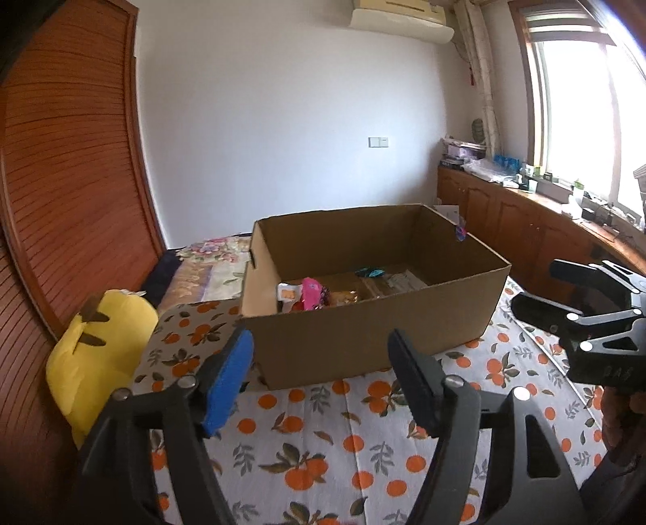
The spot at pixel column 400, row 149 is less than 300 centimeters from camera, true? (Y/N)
Y
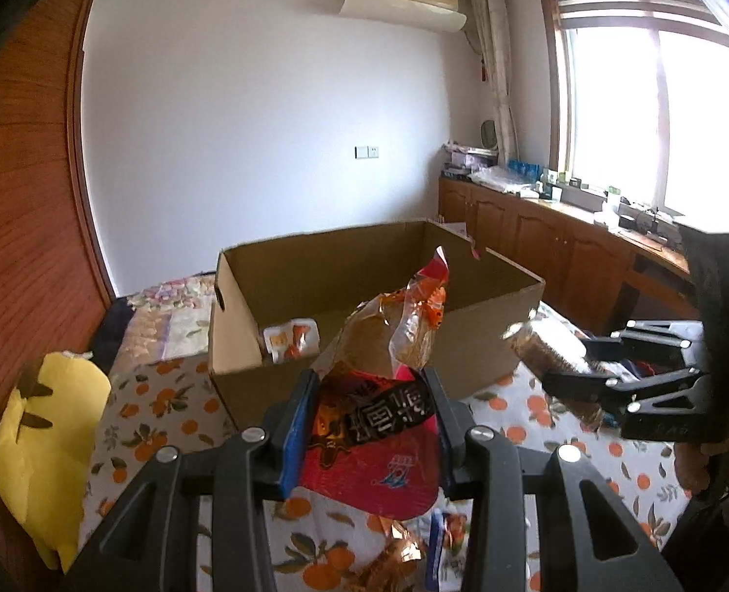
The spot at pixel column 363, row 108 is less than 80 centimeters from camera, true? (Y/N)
N
